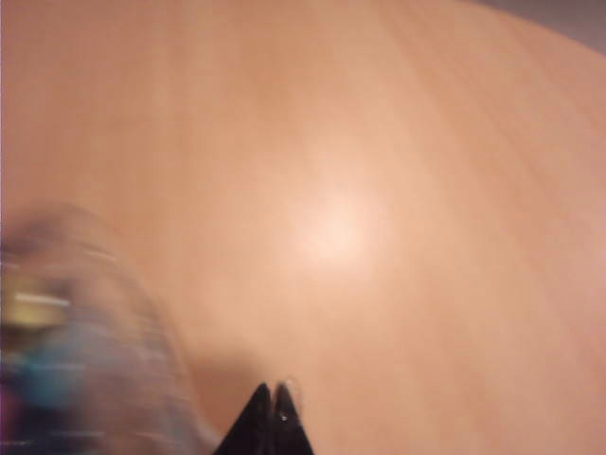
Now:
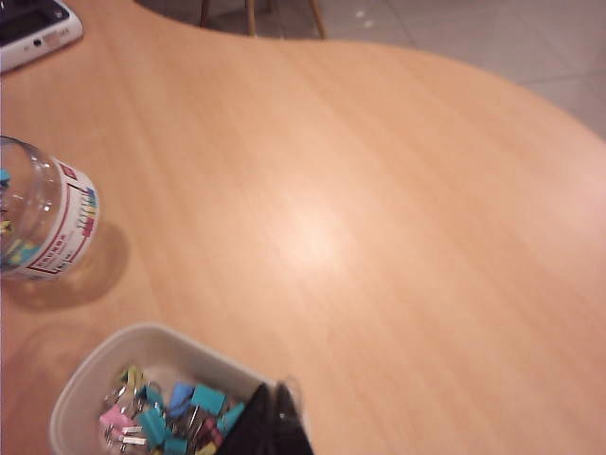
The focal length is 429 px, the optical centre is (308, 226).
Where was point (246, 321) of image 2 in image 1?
[193, 309]
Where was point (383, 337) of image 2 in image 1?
[387, 381]
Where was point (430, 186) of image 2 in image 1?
[494, 179]
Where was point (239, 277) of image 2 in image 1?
[201, 243]
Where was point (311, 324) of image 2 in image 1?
[284, 335]
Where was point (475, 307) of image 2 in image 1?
[532, 367]
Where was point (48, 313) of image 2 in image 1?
out of view
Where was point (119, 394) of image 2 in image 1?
out of view
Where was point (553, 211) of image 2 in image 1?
out of view
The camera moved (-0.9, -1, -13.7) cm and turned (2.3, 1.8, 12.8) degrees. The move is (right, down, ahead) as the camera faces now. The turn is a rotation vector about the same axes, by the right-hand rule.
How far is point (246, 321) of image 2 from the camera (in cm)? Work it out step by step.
In image 1: (193, 309)
Lens distortion: small
Corrected for the turn = (193, 309) rotated by (-2.3, -1.8, -12.8) degrees = (201, 353)
Parallax in x = 201 − 246 = -45 px
Pixels from centre = 201 − 308 = -107 px
Depth = (focal length × move right − pixels from centre × move ahead) / parallax = (429 × (-0.9) − (-107) × (-13.7)) / (-45) = (-386.1 − 1465.9) / (-45) = -1852 / (-45) = 41.2 cm
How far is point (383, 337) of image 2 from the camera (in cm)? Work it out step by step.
In image 1: (387, 381)
Lens distortion: small
Corrected for the turn = (387, 381) rotated by (-2.3, -1.8, -12.8) degrees = (409, 379)
Parallax in y = 379 − 337 = 42 px
Pixels from centre = 379 − 226 = 153 px
Depth = (focal length × move down − pixels from centre × move ahead) / parallax = (429 × (-1) − 153 × (-13.7)) / 42 = (-429 − (-2096.1)) / 42 = 1667.1 / 42 = 39.7 cm
